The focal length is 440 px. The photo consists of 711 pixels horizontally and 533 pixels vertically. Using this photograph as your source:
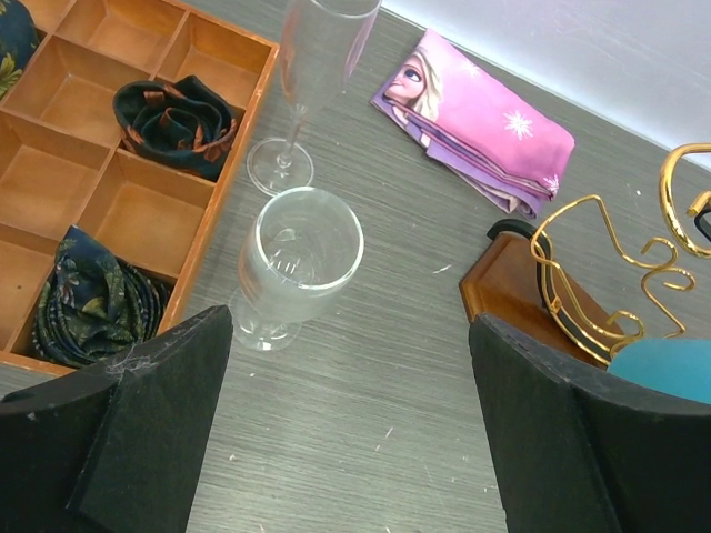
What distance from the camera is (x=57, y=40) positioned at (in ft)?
1.182

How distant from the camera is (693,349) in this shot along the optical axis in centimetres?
26.8

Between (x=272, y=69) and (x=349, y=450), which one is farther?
(x=272, y=69)

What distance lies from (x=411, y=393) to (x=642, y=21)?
0.532 metres

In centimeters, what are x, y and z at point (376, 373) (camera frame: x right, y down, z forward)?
(1.8, 9.7, 40.2)

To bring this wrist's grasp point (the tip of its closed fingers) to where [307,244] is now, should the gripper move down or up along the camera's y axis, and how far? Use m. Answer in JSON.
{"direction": "up", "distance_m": 0.032}

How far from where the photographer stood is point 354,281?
425 millimetres

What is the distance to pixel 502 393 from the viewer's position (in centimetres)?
11.8

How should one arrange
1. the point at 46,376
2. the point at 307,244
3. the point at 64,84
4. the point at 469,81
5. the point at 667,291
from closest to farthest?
1. the point at 307,244
2. the point at 46,376
3. the point at 64,84
4. the point at 469,81
5. the point at 667,291

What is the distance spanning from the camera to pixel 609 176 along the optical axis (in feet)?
1.964

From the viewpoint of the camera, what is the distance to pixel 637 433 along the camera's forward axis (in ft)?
0.208

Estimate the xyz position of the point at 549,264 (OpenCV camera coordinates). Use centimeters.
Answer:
(18.4, -0.4, 41.3)

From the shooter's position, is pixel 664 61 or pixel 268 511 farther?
pixel 664 61

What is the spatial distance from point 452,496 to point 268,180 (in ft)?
1.119

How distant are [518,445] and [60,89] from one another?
46.5 cm

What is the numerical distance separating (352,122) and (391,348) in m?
0.252

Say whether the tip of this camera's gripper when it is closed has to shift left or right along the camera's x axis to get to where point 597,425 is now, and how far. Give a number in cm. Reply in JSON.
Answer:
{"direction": "right", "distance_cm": 4.3}

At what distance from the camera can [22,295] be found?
1.074ft

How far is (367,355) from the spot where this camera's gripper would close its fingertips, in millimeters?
263

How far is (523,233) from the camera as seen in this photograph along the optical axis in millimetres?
436

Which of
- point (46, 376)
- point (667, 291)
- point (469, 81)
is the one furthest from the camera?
point (667, 291)

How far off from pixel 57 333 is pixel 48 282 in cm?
3.4

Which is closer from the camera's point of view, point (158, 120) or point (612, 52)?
point (158, 120)

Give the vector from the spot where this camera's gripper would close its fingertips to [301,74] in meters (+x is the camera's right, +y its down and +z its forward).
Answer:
(-0.035, -0.148, 0.145)

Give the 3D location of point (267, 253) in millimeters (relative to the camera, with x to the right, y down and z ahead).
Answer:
(-53, -9, 258)

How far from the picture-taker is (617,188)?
1.955 feet

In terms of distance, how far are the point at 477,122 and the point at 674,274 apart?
1.126ft
